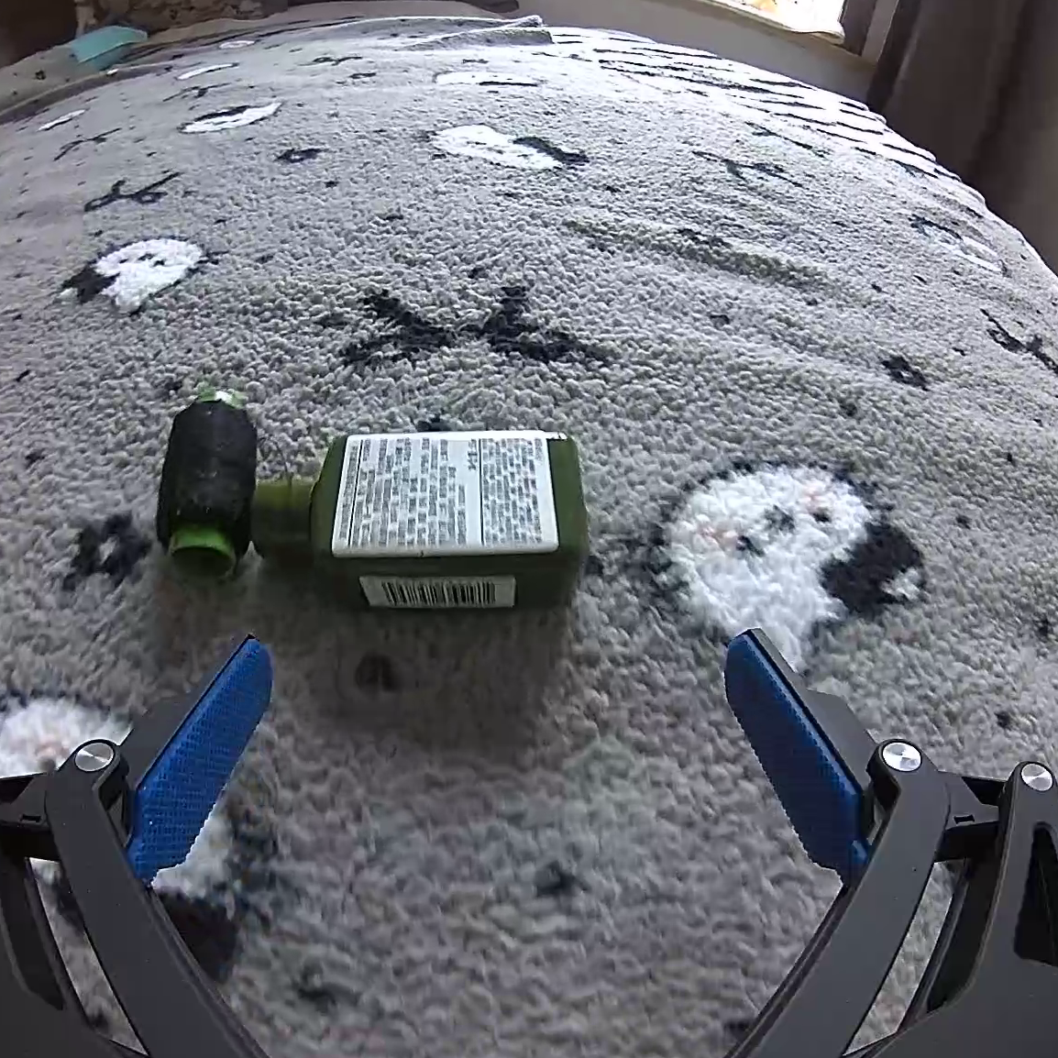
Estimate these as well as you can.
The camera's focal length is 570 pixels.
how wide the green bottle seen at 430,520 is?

4.3 cm

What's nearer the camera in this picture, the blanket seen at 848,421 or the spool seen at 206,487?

the spool

